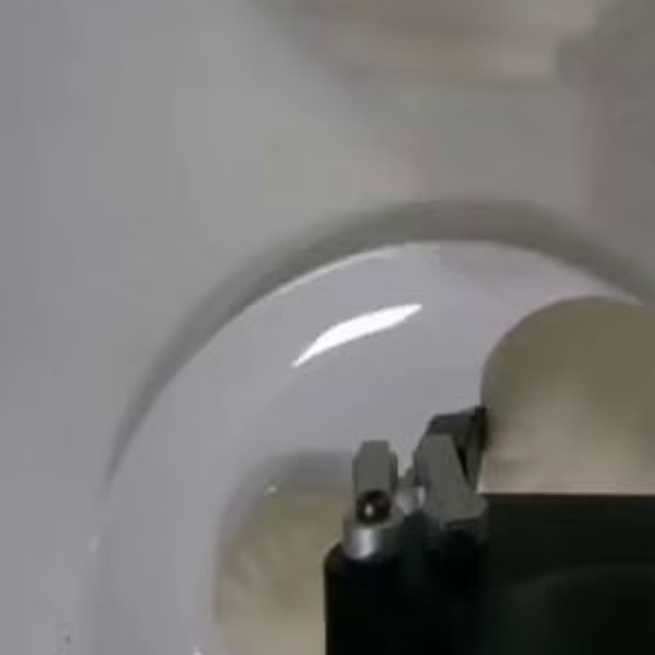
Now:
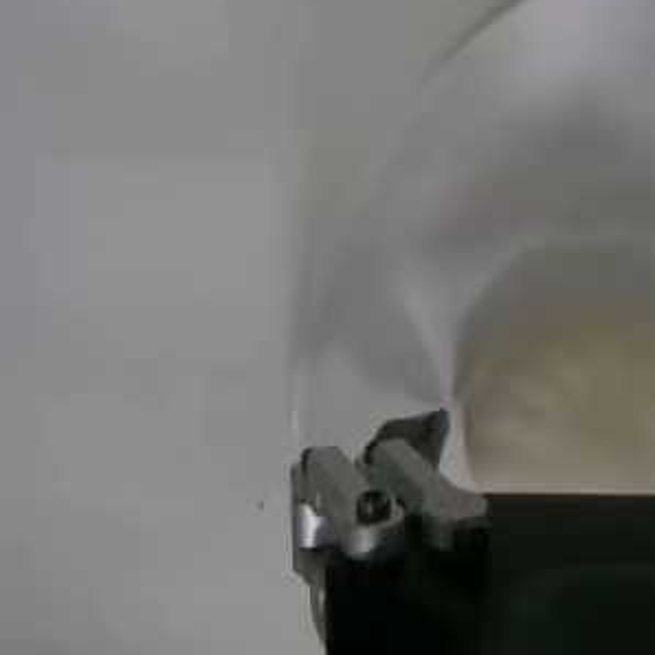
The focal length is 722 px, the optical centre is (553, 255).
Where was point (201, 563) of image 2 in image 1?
out of view
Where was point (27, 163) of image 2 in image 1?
out of view
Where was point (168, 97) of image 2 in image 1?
[20, 366]
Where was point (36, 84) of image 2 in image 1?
out of view
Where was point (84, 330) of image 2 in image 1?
out of view
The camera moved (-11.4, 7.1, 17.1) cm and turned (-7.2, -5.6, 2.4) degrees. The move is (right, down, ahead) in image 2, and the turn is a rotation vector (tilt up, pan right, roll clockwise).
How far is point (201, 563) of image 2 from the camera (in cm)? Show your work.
Match in image 1: out of view, so can't triangulate
Depth: about 23.2 cm
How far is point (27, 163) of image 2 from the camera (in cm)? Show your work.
Match in image 1: out of view, so can't triangulate
Depth: about 22.7 cm
